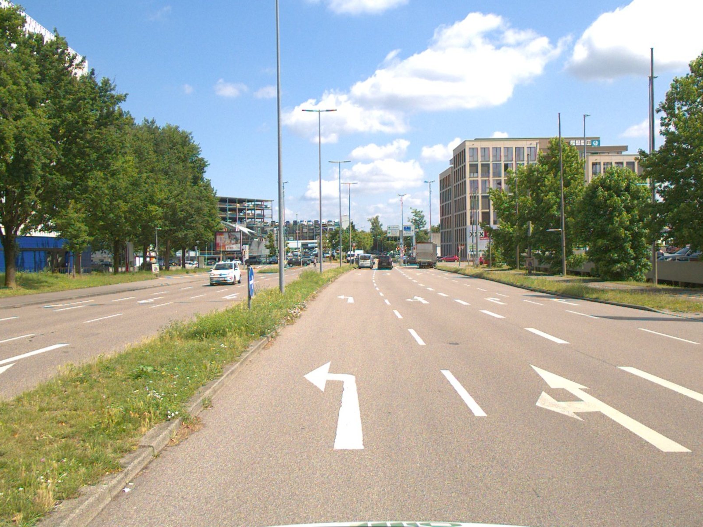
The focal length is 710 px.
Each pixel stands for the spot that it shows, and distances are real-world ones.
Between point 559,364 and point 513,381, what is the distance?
199 cm

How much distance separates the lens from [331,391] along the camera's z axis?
846cm

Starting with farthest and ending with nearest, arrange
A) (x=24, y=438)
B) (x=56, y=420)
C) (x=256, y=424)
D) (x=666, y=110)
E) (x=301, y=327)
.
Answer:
1. (x=666, y=110)
2. (x=301, y=327)
3. (x=256, y=424)
4. (x=56, y=420)
5. (x=24, y=438)

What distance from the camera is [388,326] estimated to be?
16816 millimetres

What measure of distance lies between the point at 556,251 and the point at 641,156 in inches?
962

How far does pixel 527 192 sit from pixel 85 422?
2254 inches

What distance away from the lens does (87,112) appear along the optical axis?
40003 millimetres

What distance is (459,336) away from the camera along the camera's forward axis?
14.8 metres

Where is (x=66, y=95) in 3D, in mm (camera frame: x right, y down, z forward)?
(-15531, -8699, 38924)

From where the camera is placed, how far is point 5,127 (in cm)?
3045

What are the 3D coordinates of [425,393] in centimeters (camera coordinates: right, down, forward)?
(88, 147, 838)

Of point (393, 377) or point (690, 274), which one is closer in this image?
point (393, 377)

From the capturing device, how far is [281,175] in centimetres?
2605

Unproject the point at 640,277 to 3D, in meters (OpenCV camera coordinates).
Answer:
(17.27, 0.79, 42.01)

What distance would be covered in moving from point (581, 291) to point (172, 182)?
183 ft

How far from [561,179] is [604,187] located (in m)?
13.0

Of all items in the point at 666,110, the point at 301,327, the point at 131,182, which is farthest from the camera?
the point at 131,182

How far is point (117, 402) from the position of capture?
22.3 feet

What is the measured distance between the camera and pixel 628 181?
43.0 metres

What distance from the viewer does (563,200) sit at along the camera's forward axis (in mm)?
51516

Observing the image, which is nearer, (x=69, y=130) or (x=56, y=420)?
(x=56, y=420)

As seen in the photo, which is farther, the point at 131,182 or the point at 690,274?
the point at 131,182

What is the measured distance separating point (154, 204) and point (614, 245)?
1667 inches
